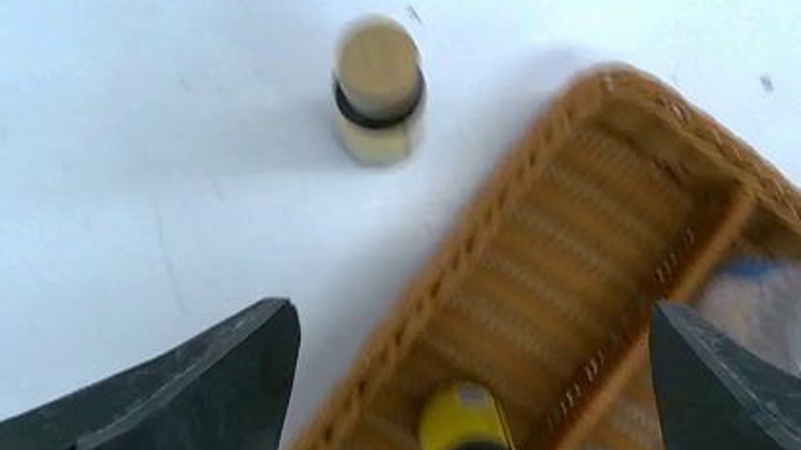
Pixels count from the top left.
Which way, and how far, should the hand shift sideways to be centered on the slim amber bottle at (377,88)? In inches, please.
1.5 in to the left
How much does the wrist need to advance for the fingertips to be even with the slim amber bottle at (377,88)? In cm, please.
Roughly 12.2 cm
